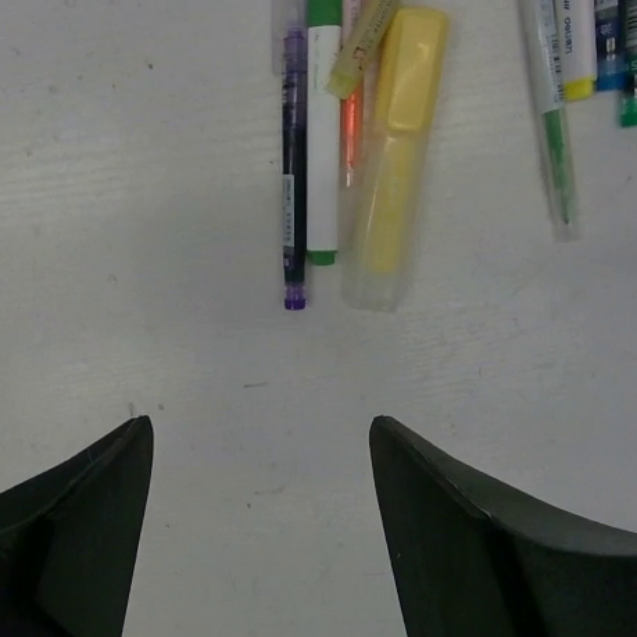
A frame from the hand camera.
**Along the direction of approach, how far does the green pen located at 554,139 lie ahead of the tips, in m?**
0.121 metres

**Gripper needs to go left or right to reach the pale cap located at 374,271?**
Right

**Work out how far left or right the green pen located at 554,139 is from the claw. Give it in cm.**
11.7 centimetres to the right

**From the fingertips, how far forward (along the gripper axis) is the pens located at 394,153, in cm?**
11.4 centimetres

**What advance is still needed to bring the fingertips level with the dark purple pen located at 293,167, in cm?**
11.8 centimetres

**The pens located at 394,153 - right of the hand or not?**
Yes

